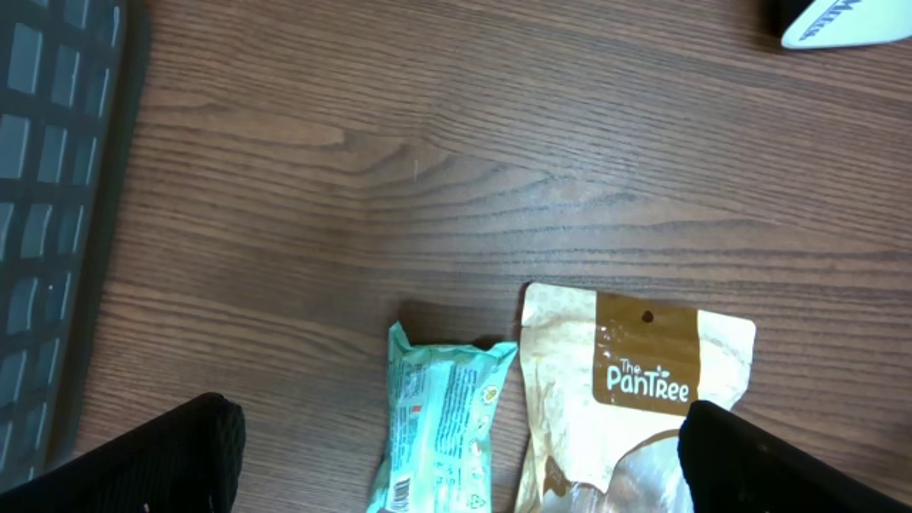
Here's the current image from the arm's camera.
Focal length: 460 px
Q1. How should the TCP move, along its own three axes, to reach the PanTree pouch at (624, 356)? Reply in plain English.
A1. The fingertips will meet the PanTree pouch at (624, 356) after a gripper-frame move of 0.100 meters to the right, 0.101 meters down and 0.150 meters forward.

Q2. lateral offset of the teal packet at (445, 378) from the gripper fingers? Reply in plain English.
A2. The sideways correction needed to align the end effector with the teal packet at (445, 378) is 0.007 meters to the left.

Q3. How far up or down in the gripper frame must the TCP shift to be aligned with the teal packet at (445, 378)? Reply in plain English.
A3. The TCP, moving up or down in gripper coordinates to center on the teal packet at (445, 378), needs to go 0.108 meters down.

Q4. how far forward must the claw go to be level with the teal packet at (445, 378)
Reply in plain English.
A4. For the fingertips to be even with the teal packet at (445, 378), the arm must advance 0.138 meters.

